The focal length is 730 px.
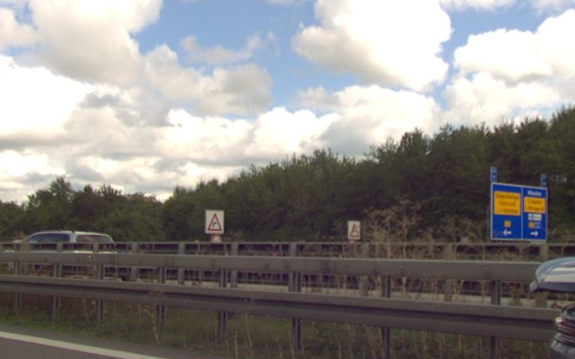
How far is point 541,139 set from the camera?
69497 mm

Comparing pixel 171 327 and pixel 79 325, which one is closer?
pixel 171 327

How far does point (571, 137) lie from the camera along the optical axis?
69435 millimetres

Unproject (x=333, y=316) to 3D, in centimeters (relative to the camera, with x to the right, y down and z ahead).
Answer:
(53, 153, 826)

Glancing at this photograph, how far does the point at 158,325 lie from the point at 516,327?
8604 millimetres

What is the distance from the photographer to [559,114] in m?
74.3

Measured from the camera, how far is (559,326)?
8.98ft

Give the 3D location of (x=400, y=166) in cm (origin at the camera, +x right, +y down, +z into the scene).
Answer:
(1207, -124, 7809)

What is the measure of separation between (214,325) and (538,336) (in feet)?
27.5

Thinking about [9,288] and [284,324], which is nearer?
[284,324]

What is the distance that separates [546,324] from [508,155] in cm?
7337

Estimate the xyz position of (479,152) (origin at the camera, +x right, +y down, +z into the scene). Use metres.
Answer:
(19.70, -2.55, 75.48)

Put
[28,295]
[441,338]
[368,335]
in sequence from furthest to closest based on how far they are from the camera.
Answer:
[28,295], [368,335], [441,338]

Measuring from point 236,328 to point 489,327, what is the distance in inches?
309

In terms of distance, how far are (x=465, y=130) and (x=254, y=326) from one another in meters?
72.0

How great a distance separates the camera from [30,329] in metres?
12.0

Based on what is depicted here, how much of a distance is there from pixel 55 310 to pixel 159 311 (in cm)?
292

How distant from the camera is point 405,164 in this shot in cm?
7863

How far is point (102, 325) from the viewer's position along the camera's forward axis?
11.6 m

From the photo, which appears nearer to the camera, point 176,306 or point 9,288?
point 176,306

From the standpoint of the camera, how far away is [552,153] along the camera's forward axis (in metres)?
68.8

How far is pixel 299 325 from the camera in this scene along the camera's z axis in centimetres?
1011

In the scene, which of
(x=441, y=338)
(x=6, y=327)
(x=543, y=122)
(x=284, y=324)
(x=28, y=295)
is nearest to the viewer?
(x=441, y=338)
